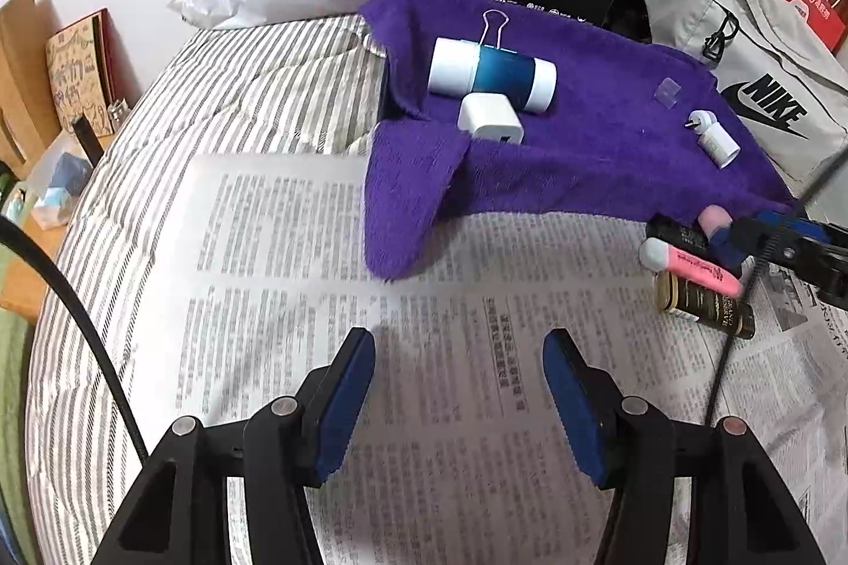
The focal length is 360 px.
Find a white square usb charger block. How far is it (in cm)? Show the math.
Pixel: (486, 115)
Edge pixels: (460, 111), (519, 121)
Size in the image = √((519 − 460)² + (121 − 111)²) = 60 px
Physical size ≈ 3.0 cm
Distance = focal length × physical size ÷ size in the image = 360 × 3.0 ÷ 60 = 18.0 cm
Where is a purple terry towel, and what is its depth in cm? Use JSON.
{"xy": [606, 149], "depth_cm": 22.1}
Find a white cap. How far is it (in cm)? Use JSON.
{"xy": [453, 70], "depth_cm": 19.2}
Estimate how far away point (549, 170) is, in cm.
15.5
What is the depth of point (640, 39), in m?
0.39
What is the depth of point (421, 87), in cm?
21.2
